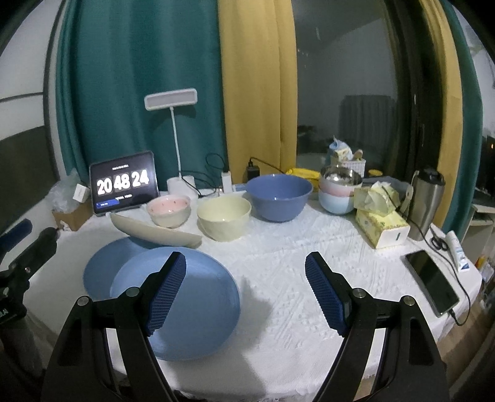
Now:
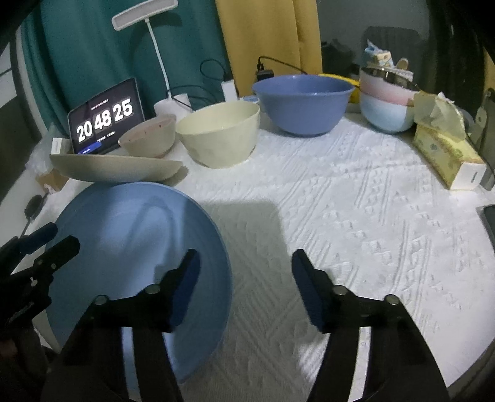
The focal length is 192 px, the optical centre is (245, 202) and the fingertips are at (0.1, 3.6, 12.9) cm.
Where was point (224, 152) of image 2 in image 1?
[229, 233]
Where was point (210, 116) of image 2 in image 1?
[220, 207]
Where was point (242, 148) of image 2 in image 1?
[239, 231]
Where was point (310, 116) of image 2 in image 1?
[283, 211]
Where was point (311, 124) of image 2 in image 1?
[282, 216]
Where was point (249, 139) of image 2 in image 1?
[243, 225]
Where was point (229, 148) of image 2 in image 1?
[232, 231]
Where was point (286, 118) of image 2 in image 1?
[266, 212]
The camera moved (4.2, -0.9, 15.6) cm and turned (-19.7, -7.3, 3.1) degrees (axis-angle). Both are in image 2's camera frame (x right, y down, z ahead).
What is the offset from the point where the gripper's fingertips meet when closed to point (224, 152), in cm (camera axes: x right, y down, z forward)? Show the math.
Match in image 1: (229, 233)
Lens distortion: small
With the camera's turn undone = (229, 233) rotated by (19.7, 7.3, -3.1) degrees = (254, 166)
Shift in x = 254 - 224 = 30 px
Pixels from centre = 254 - 245 = 9 px
Depth = (focal length * move right - pixels from centre * move ahead) / shift = (192 * 4.2 - 9 * 15.6) / 30 = (806.4 - 140.4) / 30 = 666 / 30 = 22.2 cm
Right of the camera = (x - centre x) * depth / focal length = (224 - 245) * 22.2 / 192 = -2.4 cm
Down from the camera = (y - centre y) * depth / focal length = (152 - 202) * 22.2 / 192 = -5.8 cm
Offset = (right, down, depth) - fingertips = (-2.4, -5.8, 22.2) - (0.1, 3.6, 12.9) = (-2.5, -9.4, 9.3) cm
Would closing now pinch that exact spot? no
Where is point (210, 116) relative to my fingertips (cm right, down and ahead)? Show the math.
Match in image 1: (220, 207)
Lens distortion: too large to triangulate
Depth ~ 28.3 cm
Right of the camera ~ -5.6 cm
Down from the camera ~ -13.8 cm
Offset = (right, down, depth) - fingertips = (-5.6, -13.8, 28.3) - (0.1, 3.6, 12.9) = (-5.7, -17.4, 15.4) cm
Would closing now pinch that exact spot? no
